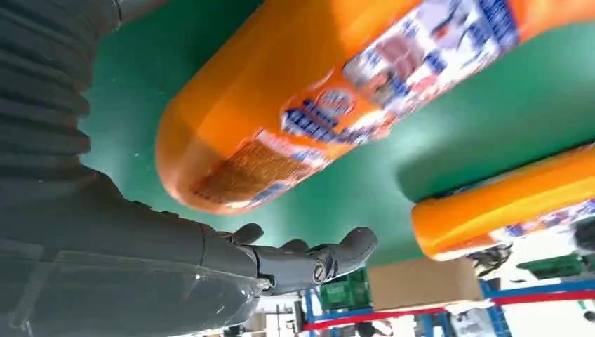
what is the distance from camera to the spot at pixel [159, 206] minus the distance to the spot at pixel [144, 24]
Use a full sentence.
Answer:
In this image, the spot at pixel [159, 206] is behind the spot at pixel [144, 24] by roughly 7.6 in.
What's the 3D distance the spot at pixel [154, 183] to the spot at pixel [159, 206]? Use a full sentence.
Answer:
The straight-line distance between the spot at pixel [154, 183] and the spot at pixel [159, 206] is 2.3 in.
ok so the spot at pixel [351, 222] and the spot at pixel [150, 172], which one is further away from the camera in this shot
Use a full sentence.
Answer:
For the spot at pixel [351, 222] versus the spot at pixel [150, 172], the deeper object is the spot at pixel [351, 222].
